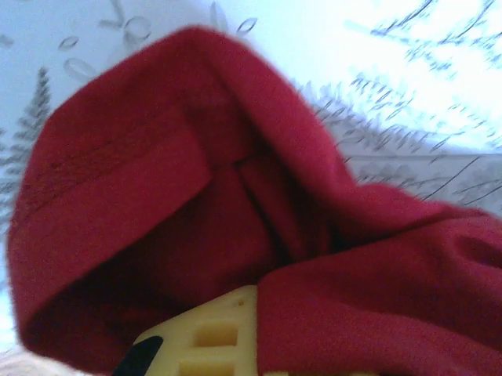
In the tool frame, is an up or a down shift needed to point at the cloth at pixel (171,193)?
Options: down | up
up
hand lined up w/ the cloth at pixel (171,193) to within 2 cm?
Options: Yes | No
No
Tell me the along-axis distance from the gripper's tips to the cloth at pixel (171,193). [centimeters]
1.0 cm.
